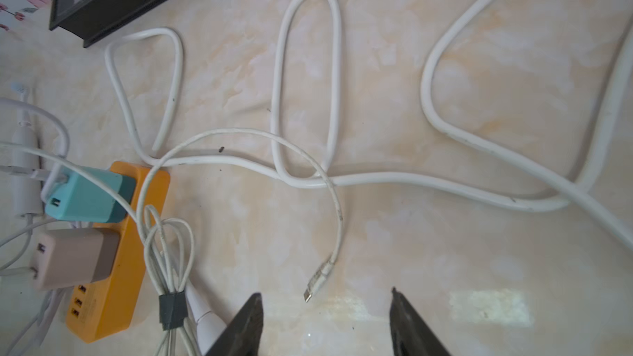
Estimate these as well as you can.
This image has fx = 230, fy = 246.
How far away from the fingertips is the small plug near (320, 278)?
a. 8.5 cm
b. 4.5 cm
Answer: a
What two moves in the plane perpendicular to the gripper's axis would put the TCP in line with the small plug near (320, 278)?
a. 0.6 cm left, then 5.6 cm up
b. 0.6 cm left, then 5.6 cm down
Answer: b
